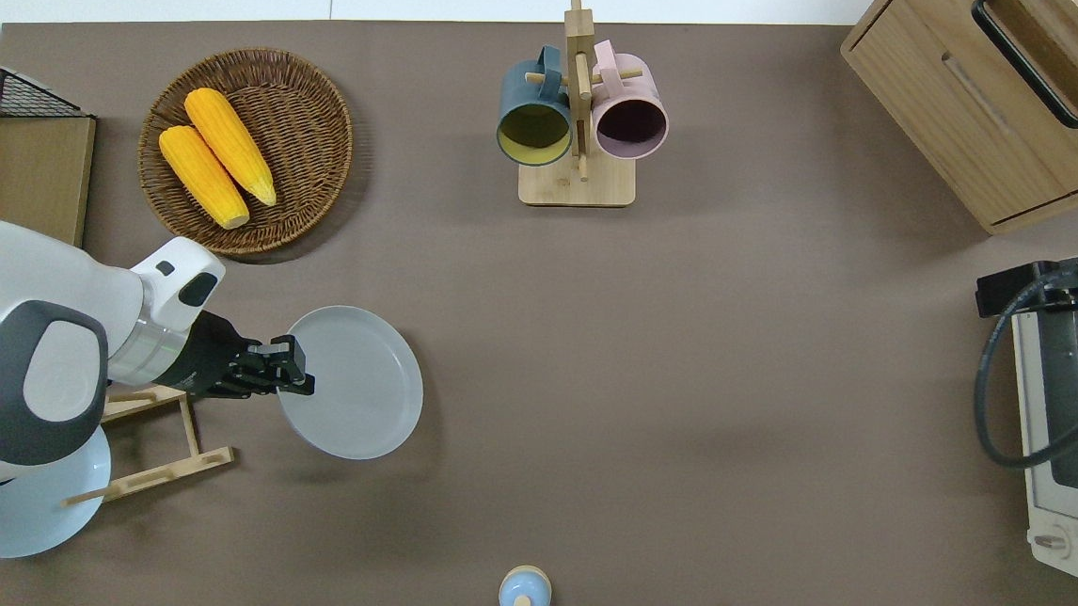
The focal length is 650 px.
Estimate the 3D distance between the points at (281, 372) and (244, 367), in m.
0.054
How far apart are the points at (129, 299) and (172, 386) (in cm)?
10.8
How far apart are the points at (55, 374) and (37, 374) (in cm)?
1.0
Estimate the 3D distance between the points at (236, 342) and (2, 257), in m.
0.198
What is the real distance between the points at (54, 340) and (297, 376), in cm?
24.9
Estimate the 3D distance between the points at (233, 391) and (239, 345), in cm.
9.6
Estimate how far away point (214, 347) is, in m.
0.589
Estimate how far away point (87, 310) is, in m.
0.484
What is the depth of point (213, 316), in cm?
60.1
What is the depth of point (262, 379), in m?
0.653
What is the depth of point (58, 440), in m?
0.433
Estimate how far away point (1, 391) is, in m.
0.406
